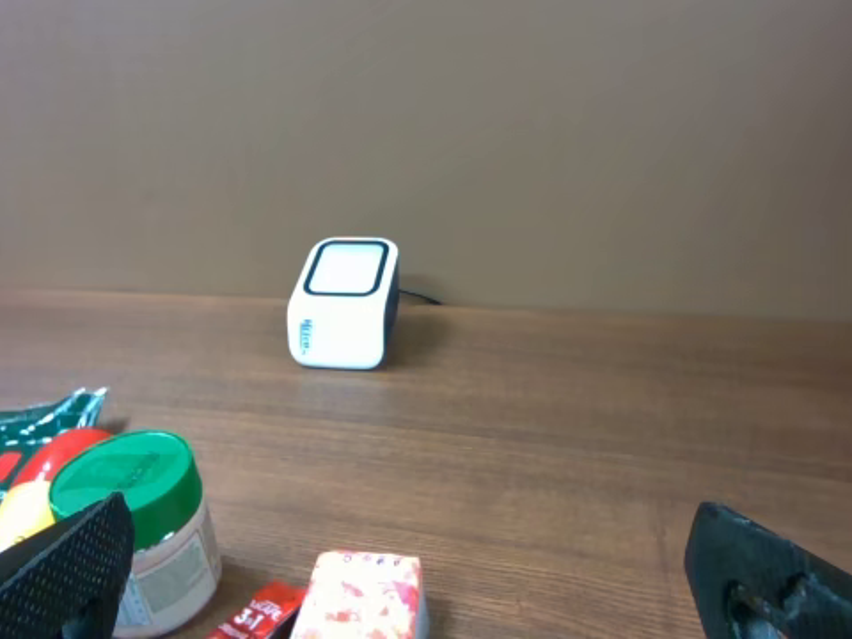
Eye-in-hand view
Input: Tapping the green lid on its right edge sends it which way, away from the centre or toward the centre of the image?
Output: away from the centre
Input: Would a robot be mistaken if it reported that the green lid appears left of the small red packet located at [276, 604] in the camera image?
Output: no
